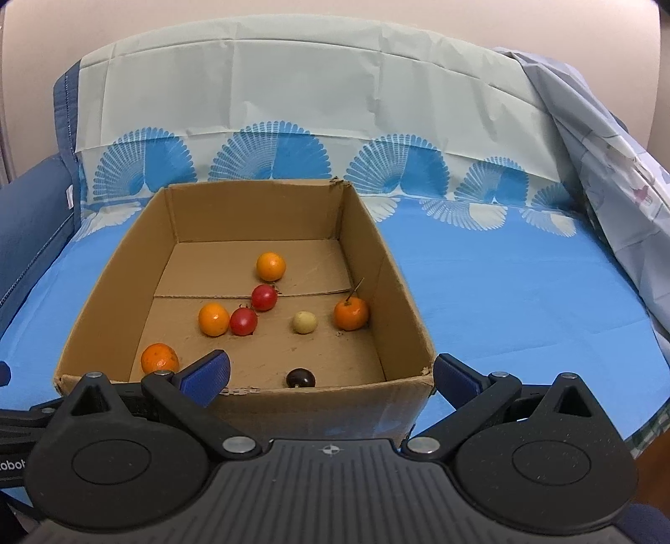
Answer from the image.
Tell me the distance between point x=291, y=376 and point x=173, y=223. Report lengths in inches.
12.9 in.

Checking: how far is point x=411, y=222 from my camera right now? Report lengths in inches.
24.8 in.

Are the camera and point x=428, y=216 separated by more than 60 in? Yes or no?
No.

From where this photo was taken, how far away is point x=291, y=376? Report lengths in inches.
11.0 in.

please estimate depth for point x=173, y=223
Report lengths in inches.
17.6 in.

